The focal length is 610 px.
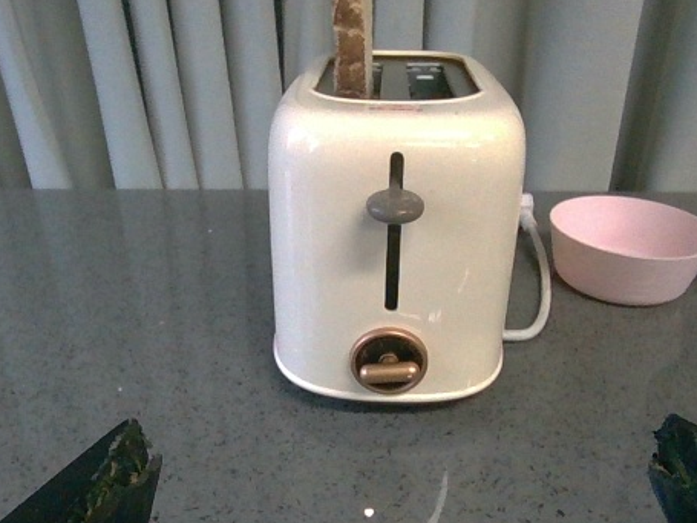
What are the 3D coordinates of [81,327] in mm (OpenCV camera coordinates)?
(-184, 45, 414)

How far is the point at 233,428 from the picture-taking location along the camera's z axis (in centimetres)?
32.5

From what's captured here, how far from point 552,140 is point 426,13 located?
18.4cm

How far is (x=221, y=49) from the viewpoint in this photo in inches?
23.42

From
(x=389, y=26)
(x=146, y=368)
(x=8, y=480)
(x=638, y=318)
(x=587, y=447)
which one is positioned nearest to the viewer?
(x=8, y=480)

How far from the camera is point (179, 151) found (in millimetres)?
641

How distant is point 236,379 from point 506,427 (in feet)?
0.52

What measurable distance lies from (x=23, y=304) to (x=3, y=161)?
0.30 m

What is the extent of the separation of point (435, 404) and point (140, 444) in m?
0.27

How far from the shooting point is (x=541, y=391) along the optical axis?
35.6cm

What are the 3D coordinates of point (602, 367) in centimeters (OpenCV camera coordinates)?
(15.8, 6.6, 37.8)

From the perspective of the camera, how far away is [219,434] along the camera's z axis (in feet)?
1.05

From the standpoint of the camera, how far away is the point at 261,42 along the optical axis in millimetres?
588

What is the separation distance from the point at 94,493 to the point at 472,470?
0.25 meters

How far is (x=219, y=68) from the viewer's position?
60.1 cm

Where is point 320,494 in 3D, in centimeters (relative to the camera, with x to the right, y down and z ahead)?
(-1.3, 11.1, 28.5)

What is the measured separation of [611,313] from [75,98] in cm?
55.5

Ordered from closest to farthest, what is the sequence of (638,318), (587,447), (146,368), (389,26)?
(587,447) < (146,368) < (638,318) < (389,26)

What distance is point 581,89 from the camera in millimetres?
613

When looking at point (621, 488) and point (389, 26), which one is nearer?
point (621, 488)

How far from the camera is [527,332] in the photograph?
0.40 meters

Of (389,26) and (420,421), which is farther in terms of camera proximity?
(389,26)

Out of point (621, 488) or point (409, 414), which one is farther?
point (409, 414)
